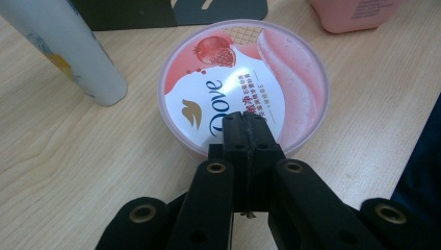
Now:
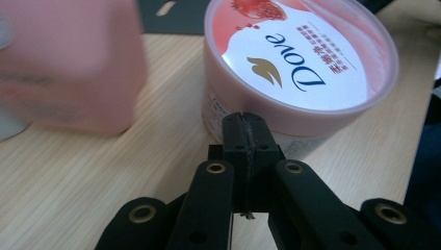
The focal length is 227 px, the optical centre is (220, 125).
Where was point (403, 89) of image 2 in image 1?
[426, 55]
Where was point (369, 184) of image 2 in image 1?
[381, 137]
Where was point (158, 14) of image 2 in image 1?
[202, 8]
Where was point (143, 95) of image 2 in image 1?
hidden
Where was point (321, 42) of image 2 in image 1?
moved
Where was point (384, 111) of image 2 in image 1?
[403, 77]
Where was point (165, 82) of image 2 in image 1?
hidden
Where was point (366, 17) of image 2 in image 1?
moved
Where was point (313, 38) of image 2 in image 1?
moved
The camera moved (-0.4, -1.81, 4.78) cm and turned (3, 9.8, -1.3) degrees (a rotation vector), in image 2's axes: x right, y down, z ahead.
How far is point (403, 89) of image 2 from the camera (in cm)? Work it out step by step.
Match in image 1: (426, 55)
Lens distortion: small
With the camera's turn undone = (426, 55) rotated by (-3, -9.8, 1.3) degrees = (363, 79)
Shift in x = 363 - 403 = -40 px
Pixels from centre = 363 - 220 = 143 px
Depth = (focal length * move right - pixels from centre * move ahead) / shift = (227 * (-0.4) - 143 * 4.78) / (-40) = (-90.8 - 683.54) / (-40) = -774.34 / (-40) = 19.4 cm
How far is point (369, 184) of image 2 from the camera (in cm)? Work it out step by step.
Match in image 1: (381, 137)
Lens distortion: small
With the camera's turn undone = (381, 137) rotated by (-3, -9.8, 1.3) degrees = (329, 150)
Shift in x = 329 - 369 = -40 px
Pixels from centre = 329 - 220 = 109 px
Depth = (focal length * move right - pixels from centre * move ahead) / shift = (227 * (-0.4) - 109 * 4.78) / (-40) = (-90.8 - 521.02) / (-40) = -611.82 / (-40) = 15.3 cm
